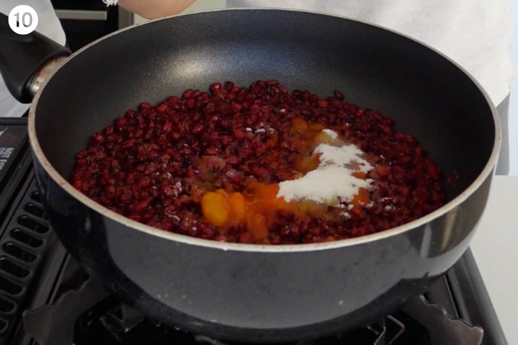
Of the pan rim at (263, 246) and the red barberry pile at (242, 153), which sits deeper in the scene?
Of the pair the pan rim at (263, 246) and the red barberry pile at (242, 153), the one farther out is the red barberry pile.
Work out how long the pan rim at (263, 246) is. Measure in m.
The physical length of the pan rim at (263, 246) comes to roughly 0.231 metres.
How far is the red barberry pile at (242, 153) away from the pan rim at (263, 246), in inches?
The distance of the red barberry pile at (242, 153) from the pan rim at (263, 246) is about 7.6 inches.
